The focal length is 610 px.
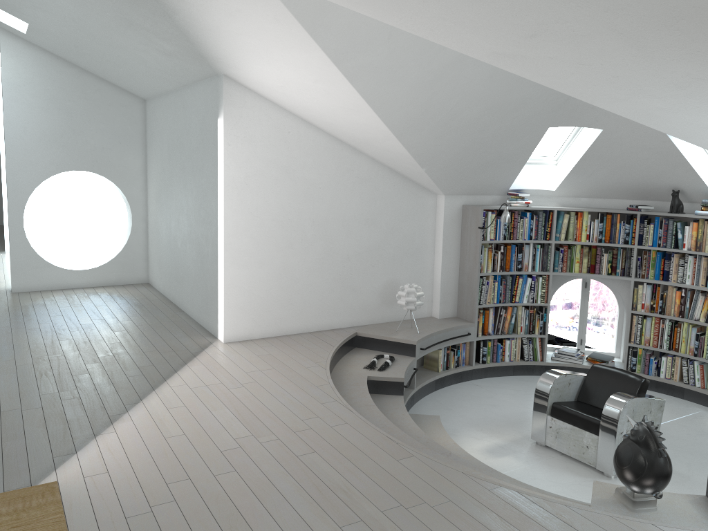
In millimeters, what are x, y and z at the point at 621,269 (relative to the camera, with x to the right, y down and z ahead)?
(3140, 268, 7183)

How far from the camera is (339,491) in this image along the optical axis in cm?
340

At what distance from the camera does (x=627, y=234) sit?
23.3 feet

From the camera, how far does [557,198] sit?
24.7ft

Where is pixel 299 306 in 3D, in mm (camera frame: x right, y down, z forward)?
(-582, 630, 6491)

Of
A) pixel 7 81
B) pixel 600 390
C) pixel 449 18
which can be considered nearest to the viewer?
pixel 449 18

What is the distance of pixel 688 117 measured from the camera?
3180mm

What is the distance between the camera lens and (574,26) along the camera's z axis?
2.78m

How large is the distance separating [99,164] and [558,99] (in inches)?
238

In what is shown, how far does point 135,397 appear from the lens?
467 centimetres

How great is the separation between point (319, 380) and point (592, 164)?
397 centimetres

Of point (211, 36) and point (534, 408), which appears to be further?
point (534, 408)

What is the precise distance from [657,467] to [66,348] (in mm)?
5038

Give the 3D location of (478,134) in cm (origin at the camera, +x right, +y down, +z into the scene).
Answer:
(121, -110, 596)

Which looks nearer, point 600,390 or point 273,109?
point 600,390

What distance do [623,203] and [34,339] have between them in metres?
6.68

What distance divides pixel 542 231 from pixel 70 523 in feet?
19.1

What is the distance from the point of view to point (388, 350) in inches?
256

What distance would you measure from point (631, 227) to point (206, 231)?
4810 millimetres

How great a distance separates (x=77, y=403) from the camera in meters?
4.52

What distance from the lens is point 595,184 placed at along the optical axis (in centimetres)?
719

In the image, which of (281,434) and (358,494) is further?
(281,434)

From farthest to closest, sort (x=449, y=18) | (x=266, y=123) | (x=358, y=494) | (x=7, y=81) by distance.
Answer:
1. (x=7, y=81)
2. (x=266, y=123)
3. (x=358, y=494)
4. (x=449, y=18)
